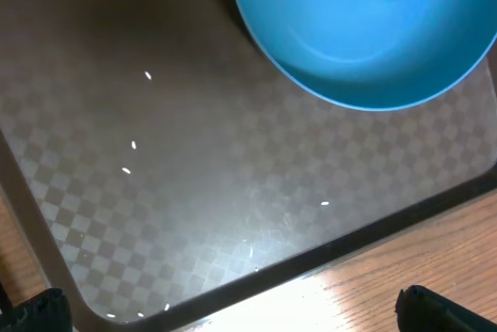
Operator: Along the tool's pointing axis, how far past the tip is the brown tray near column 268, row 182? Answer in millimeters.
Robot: 181
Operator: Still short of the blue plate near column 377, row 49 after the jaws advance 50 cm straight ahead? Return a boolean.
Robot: false
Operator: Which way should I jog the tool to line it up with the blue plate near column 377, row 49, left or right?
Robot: right
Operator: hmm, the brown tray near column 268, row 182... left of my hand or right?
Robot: right
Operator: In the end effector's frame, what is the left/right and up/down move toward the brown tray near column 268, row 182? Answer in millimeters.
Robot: 29 right; 50 down
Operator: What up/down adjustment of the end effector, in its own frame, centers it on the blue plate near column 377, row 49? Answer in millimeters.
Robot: 47 up
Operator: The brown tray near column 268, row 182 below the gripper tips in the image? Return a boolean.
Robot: false
